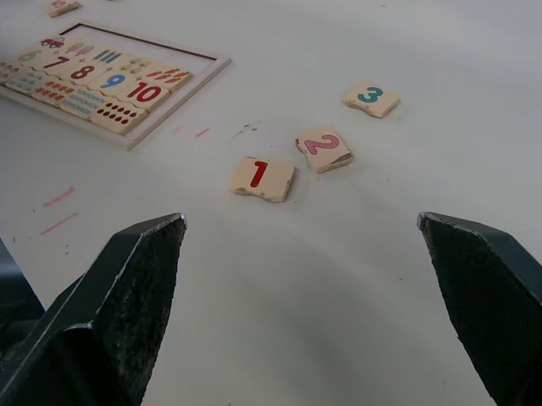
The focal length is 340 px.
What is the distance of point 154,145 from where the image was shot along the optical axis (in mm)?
237

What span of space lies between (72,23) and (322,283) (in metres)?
0.39

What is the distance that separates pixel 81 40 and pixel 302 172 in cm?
28.1

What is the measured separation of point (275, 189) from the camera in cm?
20.1

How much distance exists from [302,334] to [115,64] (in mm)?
283

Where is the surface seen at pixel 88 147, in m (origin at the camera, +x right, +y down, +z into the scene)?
(-0.130, -0.040, 0.240)

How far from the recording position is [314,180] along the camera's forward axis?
209mm

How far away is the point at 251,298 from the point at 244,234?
0.04 m

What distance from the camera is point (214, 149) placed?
232 millimetres

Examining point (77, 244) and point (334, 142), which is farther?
point (334, 142)

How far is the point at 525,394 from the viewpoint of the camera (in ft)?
0.20

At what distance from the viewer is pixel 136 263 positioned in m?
0.07

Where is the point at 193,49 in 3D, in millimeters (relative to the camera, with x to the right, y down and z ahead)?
(-73, -144, 317)

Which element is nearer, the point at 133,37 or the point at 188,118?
the point at 188,118

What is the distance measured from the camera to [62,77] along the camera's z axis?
29.2 centimetres

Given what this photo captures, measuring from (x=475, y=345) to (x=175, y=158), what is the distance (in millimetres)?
198

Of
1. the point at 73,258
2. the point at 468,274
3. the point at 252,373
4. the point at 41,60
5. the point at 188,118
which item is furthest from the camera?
the point at 41,60

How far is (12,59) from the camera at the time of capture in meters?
0.32

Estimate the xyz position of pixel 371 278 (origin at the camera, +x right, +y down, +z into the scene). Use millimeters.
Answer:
(48, 36, 163)

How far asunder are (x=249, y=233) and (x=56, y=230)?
11.3cm

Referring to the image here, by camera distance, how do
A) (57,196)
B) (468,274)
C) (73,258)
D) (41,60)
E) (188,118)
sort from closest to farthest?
(468,274), (73,258), (57,196), (188,118), (41,60)

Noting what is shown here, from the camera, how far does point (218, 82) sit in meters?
0.28

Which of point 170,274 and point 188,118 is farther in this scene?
point 188,118
